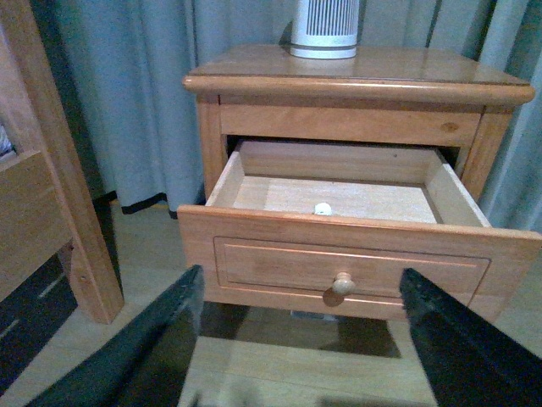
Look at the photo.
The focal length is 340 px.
What depth does the camera see the drawer located at 279,255 at? Give it in centimetres. Tell me briefly. -> About 37.7 centimeters from the camera.
For this image, determine the depth of point 229,271. Give it in centimetres. Tell me briefly. -> Close to 39.7 centimeters.
Point 524,29 and point 122,181: which of them is farther from the lens? Tell me briefly. -> Looks like point 122,181.
From the camera's point of view, is point 471,107 more than 90 centimeters away? -> nope
